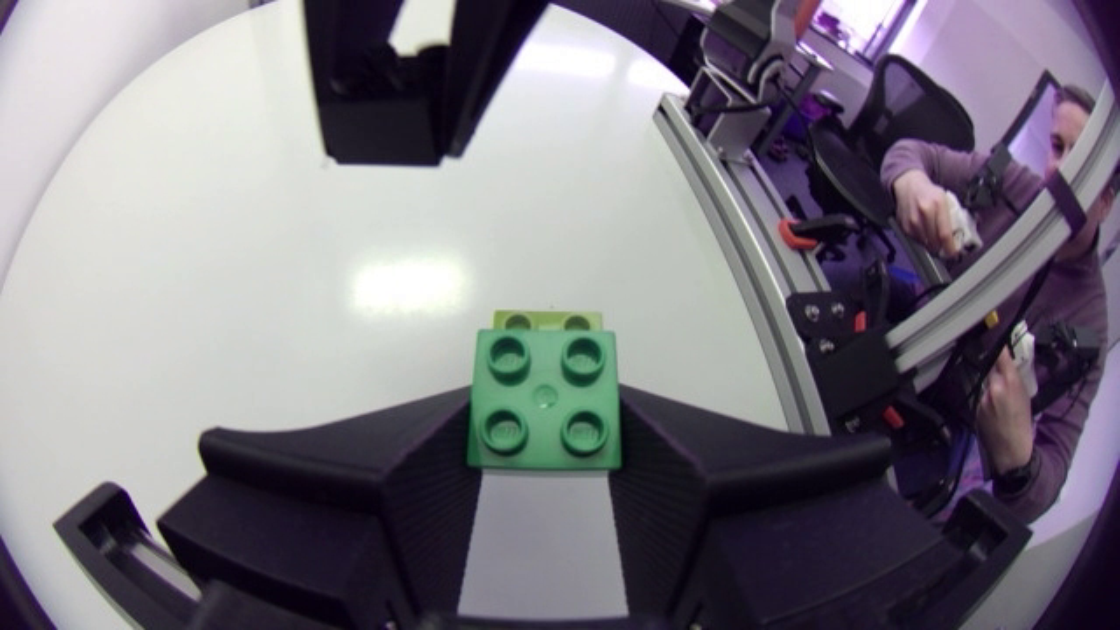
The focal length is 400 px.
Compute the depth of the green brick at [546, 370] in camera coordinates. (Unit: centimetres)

8.8

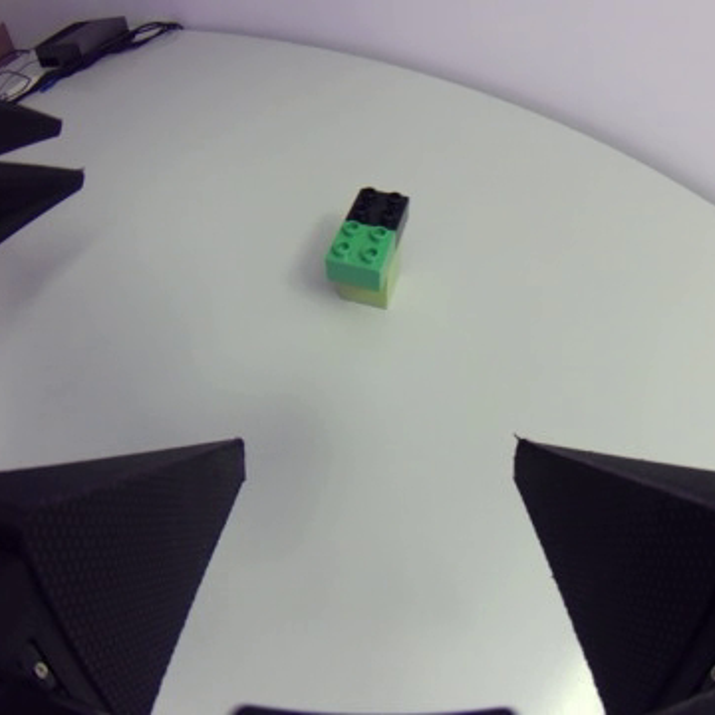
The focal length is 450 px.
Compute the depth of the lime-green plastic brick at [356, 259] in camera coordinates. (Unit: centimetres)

24.7

